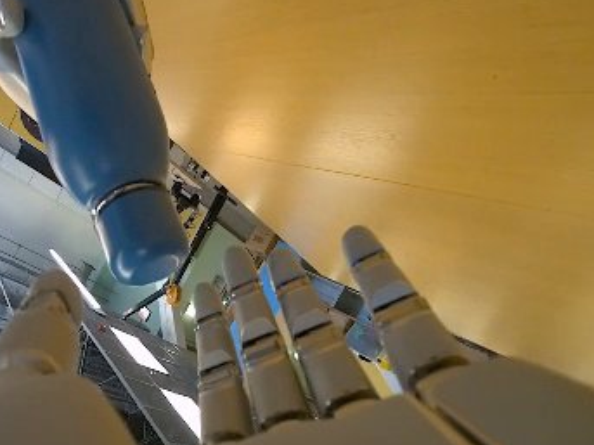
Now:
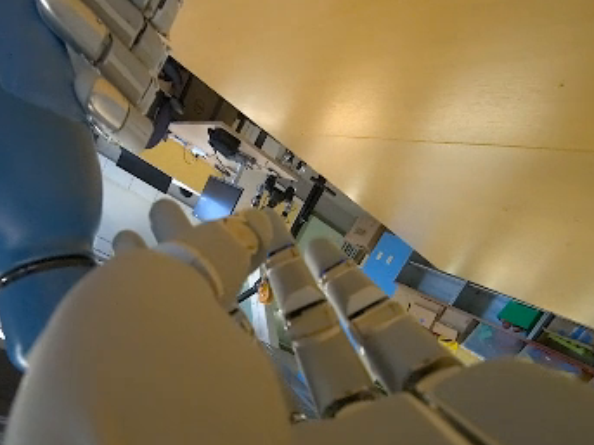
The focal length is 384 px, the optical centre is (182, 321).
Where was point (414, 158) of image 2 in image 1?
[299, 179]
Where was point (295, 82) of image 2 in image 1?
[202, 103]
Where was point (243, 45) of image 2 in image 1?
[156, 64]
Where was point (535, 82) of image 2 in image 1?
[379, 132]
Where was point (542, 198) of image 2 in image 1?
[388, 219]
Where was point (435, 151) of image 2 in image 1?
[314, 175]
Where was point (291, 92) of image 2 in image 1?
[199, 111]
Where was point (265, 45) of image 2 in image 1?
[176, 67]
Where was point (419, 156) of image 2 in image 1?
[303, 178]
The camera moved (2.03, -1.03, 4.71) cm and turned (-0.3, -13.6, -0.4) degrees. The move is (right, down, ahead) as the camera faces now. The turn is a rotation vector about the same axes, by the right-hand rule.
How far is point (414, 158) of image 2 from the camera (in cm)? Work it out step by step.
Same point in image 1: (299, 179)
Lens distortion: small, but non-square pixels can throw off triangulation
Depth by eye ≈ 69.7 cm
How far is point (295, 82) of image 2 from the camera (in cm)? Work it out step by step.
Same point in image 1: (202, 103)
Lens distortion: small, but non-square pixels can throw off triangulation
Depth by eye ≈ 68.8 cm
